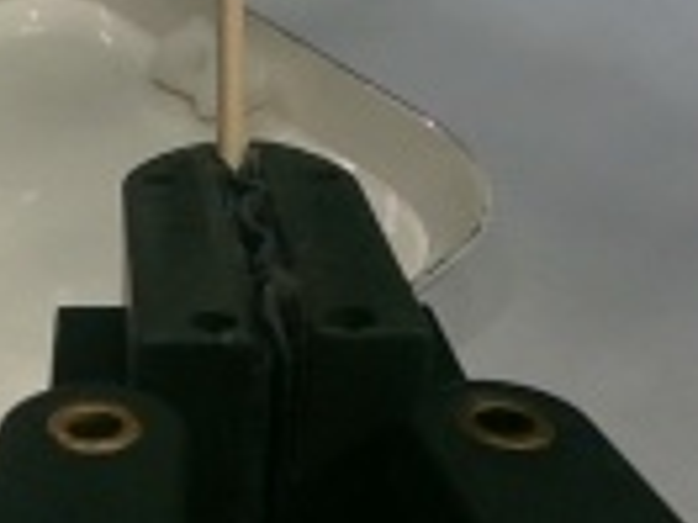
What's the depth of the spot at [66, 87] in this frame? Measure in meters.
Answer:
0.275 m
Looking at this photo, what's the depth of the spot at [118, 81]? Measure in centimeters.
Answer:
28.2 cm
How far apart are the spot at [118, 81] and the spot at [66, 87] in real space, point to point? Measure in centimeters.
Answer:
1.4 cm
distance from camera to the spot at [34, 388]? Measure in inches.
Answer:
8.2 in
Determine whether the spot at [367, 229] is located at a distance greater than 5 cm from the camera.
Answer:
yes
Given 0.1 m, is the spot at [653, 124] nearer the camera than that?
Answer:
no
